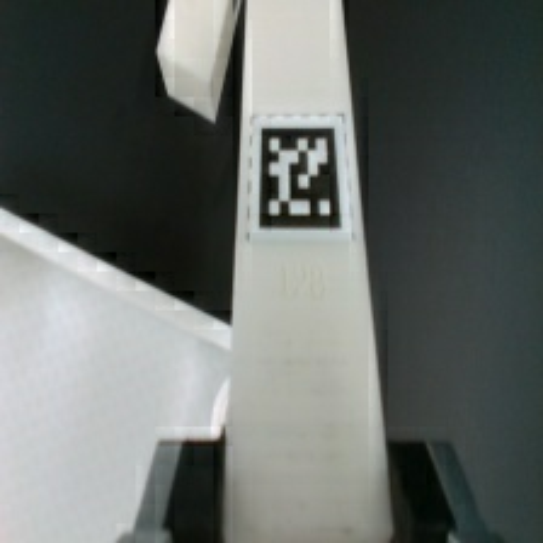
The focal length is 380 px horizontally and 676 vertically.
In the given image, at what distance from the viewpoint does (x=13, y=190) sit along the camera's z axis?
0.22m

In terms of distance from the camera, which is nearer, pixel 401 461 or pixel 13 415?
pixel 401 461

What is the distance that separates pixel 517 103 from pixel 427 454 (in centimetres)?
23.3

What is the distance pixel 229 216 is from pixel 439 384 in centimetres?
13.8

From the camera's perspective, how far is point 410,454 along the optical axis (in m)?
0.08

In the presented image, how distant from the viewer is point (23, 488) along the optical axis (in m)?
0.20

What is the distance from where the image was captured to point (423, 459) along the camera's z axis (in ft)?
0.27

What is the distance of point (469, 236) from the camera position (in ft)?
0.79

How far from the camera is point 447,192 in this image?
245mm

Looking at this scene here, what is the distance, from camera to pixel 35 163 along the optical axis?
226 millimetres

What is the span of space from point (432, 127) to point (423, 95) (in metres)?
0.01

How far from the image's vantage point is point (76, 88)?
23.5 cm

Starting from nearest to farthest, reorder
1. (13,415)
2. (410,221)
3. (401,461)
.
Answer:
1. (401,461)
2. (13,415)
3. (410,221)

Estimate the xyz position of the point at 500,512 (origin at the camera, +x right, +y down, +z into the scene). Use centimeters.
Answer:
(13.0, 8.0, 22.1)

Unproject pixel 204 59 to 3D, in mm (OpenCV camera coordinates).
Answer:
(-39, -64, 211)

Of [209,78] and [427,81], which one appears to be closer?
[209,78]

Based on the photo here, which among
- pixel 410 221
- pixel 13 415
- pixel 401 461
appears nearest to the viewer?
pixel 401 461

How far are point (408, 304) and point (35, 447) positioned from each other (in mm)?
216

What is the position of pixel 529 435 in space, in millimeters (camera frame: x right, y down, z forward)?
(151, 56, 228)

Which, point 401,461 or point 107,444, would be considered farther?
point 107,444

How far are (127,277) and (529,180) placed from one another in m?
0.25

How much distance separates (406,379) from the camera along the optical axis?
0.23 metres

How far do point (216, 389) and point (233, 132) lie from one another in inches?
3.53
